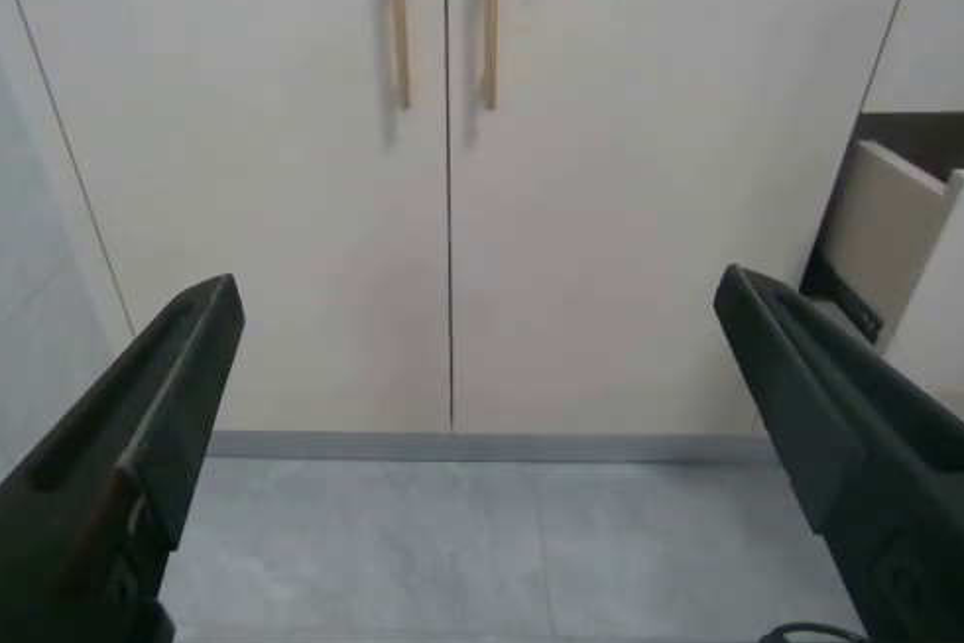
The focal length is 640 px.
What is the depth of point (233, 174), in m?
0.69
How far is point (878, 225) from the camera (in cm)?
63.2
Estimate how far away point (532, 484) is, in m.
0.98
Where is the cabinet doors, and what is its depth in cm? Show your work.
Pixel: (457, 175)
Endpoints: (451, 197), (829, 197)
Size in the image = 829 - 451 = 378 px
Actual size ~ 40.9 cm
Distance from the camera = focal length * actual size / size in the image = 640 * 40.9 / 378 = 69.2 cm
